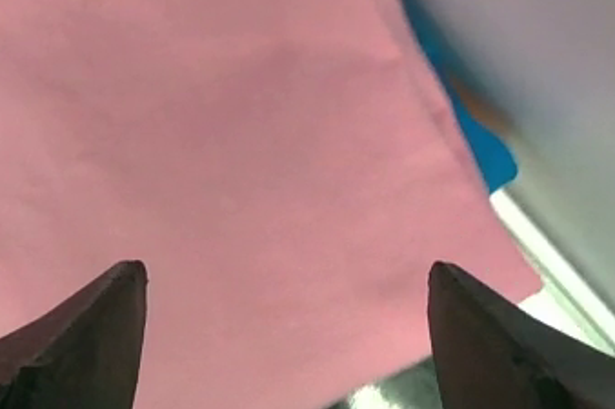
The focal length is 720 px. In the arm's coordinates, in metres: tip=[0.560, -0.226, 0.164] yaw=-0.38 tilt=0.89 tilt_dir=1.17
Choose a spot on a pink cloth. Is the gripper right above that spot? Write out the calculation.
Pink cloth: pixel (117, 42)
Spot straight below the gripper: (281, 251)
Gap right in the picture ≈ -0.052 m
Gap up in the picture ≈ 0.069 m
Picture right, in the arm's axes = (cos(yaw), sin(yaw)) = (cos(-0.38), sin(-0.38)) = (0.929, -0.371)
Picture up, in the arm's axes = (-sin(yaw), cos(yaw)) = (0.371, 0.929)
Move = gap right · picture right + gap up · picture up = -0.052 · (0.929, -0.371) + 0.069 · (0.371, 0.929) = (-0.023, 0.083) m
New position = tip + move = (0.560, -0.226) + (-0.023, 0.083) = (0.537, -0.143) m
Distance to move = √((-0.023)² + 0.083²) = 0.086 m
Lined up (within 0.02 m)? 0.086 ≥ 0.02, so no
